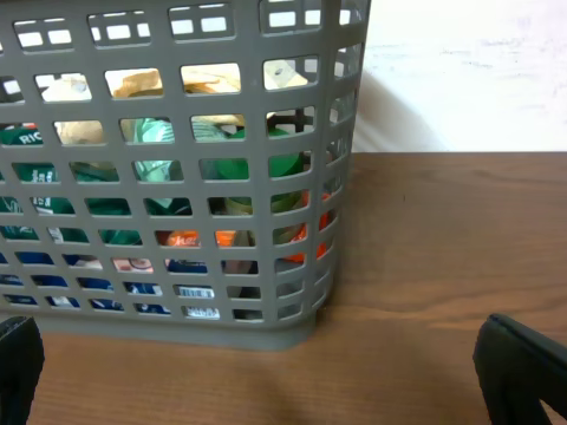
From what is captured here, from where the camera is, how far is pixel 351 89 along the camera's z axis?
19.0 cm

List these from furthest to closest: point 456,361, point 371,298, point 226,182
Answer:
point 371,298 → point 456,361 → point 226,182

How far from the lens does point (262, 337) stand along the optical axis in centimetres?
29.1

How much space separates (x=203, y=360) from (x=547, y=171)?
50.5 centimetres

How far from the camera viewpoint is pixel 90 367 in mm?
295

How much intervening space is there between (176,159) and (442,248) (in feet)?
1.012

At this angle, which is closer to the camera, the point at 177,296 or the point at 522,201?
the point at 177,296

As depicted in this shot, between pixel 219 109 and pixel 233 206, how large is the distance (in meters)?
0.065

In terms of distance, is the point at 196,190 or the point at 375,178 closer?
the point at 196,190

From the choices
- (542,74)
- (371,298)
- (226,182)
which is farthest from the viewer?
(542,74)

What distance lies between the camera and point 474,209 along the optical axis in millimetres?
457

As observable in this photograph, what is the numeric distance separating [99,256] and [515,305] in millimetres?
329

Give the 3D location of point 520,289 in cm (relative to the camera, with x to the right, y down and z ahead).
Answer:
(20.7, 6.8, 34.3)

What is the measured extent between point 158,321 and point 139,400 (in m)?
0.056

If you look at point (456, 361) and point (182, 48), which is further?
point (456, 361)

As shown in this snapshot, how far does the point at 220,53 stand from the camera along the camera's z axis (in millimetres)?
156

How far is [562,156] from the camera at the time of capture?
1.858 feet

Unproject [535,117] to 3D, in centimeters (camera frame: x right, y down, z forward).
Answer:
(35.9, -13.6, 55.9)

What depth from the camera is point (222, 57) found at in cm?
15.6

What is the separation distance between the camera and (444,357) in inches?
11.39

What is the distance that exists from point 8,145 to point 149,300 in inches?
5.22

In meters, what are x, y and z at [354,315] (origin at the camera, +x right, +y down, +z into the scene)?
(0.060, 0.088, 0.329)

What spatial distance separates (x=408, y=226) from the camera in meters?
0.437
